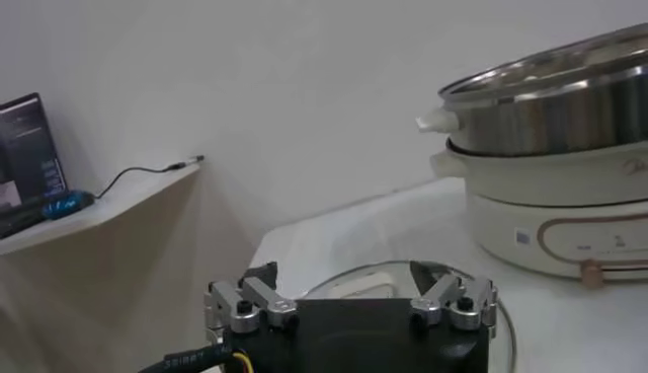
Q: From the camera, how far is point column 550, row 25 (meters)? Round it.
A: 0.66 meters.
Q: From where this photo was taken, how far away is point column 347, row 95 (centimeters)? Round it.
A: Somewhere near 72 centimeters.
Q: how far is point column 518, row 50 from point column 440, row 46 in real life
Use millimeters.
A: Straight line: 158 millimeters.
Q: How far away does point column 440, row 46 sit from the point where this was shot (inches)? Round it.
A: Maybe 27 inches.
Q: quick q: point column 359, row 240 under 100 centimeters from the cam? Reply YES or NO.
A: YES
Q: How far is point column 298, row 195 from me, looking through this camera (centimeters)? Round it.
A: Around 79 centimeters.
